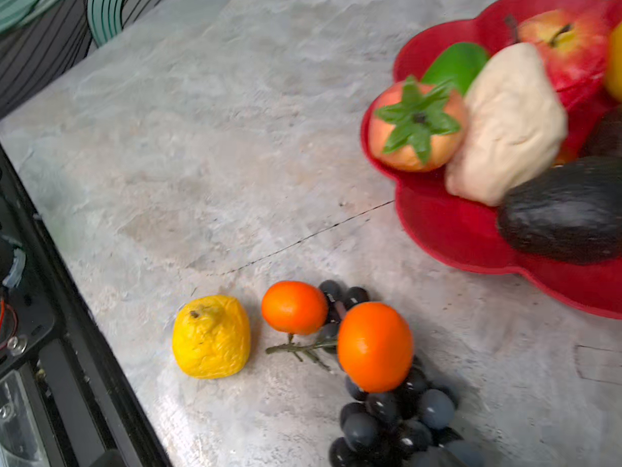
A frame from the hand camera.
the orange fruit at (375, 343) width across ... 3.8 centimeters
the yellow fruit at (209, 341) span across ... 5.0 centimeters
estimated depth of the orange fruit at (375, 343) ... 16.4 centimeters
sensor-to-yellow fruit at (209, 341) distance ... 21.3 centimeters
